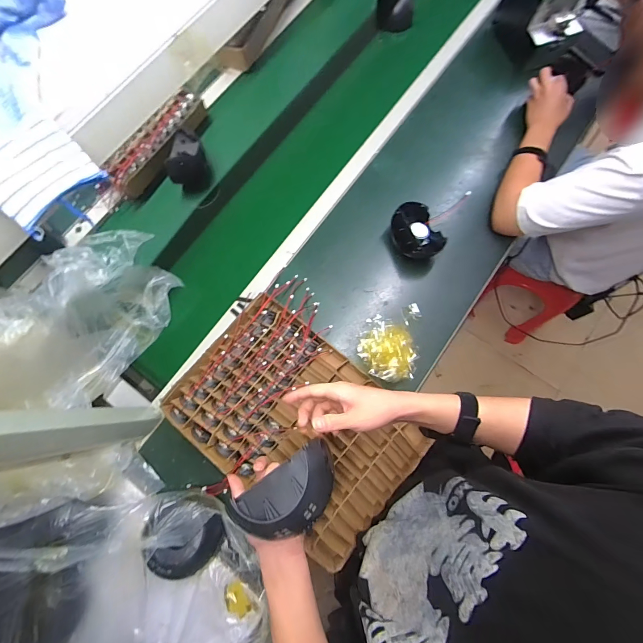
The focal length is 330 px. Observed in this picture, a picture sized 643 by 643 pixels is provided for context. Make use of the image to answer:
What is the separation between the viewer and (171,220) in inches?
32.98

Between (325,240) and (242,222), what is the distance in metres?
0.246

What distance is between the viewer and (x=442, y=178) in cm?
84.5

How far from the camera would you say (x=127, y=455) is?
64.7 centimetres

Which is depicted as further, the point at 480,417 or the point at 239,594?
the point at 239,594

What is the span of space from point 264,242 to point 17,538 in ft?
2.485

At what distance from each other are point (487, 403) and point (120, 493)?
680mm

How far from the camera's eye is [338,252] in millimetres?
802

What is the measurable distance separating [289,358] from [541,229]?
582 millimetres

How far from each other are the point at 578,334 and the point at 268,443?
1.414 meters

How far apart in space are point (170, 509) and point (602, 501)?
614 millimetres

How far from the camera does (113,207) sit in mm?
823

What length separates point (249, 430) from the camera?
64.5cm

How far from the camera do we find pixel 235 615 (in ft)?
1.976

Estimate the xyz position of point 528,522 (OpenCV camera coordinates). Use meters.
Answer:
(0.166, 0.162, 0.267)

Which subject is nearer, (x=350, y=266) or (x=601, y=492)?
(x=601, y=492)

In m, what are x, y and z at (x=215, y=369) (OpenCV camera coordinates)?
(-0.214, 0.098, 0.670)

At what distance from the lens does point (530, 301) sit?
4.743 feet

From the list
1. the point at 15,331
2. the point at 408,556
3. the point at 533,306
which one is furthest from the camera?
the point at 533,306

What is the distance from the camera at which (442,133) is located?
88.0cm

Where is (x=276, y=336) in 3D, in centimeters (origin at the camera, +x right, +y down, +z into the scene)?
(-9.4, 3.1, 68.7)

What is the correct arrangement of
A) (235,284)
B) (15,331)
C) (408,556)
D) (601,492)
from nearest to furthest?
(601,492) < (408,556) < (15,331) < (235,284)

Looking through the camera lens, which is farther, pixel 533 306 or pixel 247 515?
pixel 533 306
